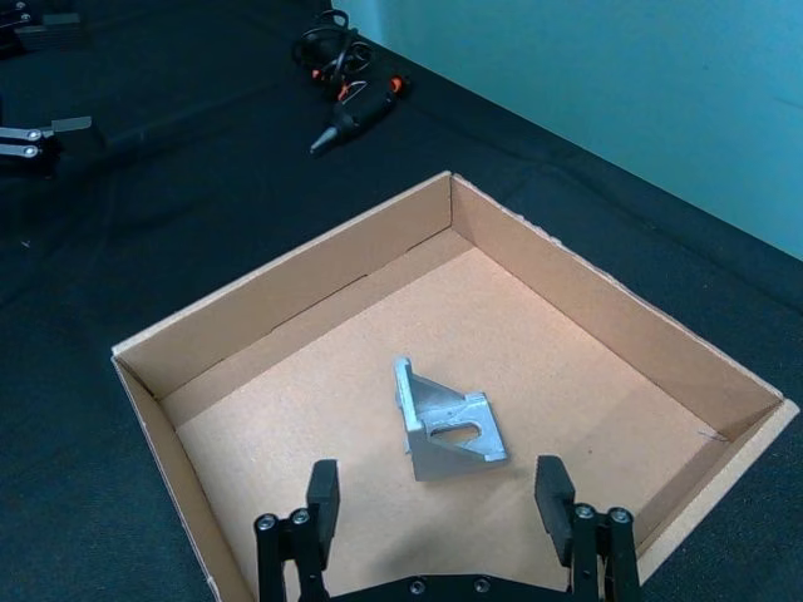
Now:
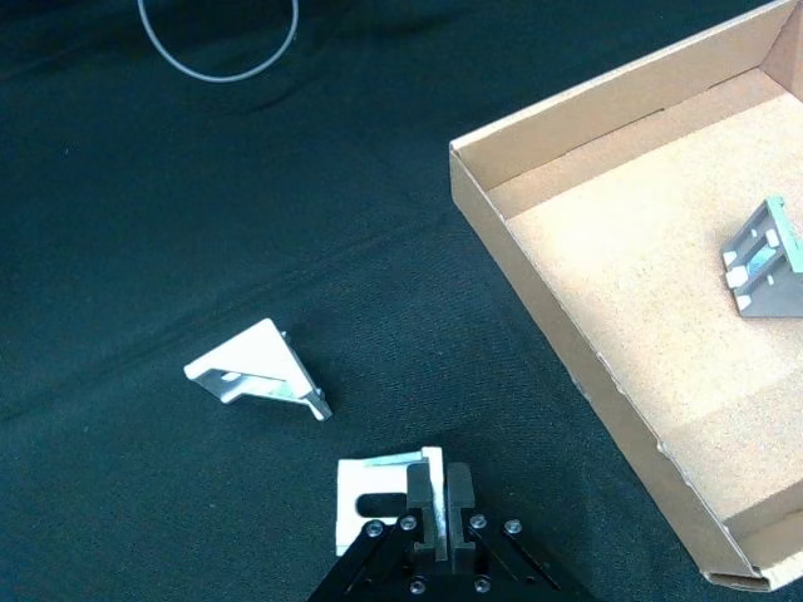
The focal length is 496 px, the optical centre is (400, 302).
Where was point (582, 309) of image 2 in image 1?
[263, 503]
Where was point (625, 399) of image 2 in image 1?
out of view
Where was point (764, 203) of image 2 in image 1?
[393, 374]
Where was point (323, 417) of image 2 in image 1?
out of view
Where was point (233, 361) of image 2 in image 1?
out of view
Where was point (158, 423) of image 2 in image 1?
out of view
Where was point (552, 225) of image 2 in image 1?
[246, 410]
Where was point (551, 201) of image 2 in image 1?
[248, 384]
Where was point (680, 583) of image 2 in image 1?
out of view
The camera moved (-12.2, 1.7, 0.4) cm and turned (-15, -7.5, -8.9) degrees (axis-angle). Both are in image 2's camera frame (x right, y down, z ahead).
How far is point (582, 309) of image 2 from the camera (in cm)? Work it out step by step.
In image 1: (263, 503)
Lens distortion: small
With the camera's turn undone = (263, 503) rotated by (15, 7.5, 8.9) degrees = (320, 344)
Shift in x = 320 - 582 = -262 px
Pixels from centre = 320 - 400 = -80 px
Depth = (focal length * move right - pixels from centre * move ahead) / shift = (496 * (-12.2) - (-80) * 0.4) / (-262) = (-6051.2 - (-32)) / (-262) = -6019.2 / (-262) = 23.0 cm
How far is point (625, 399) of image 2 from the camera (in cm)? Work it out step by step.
In image 1: out of view, so can't triangulate
Depth by eye: about 17.2 cm
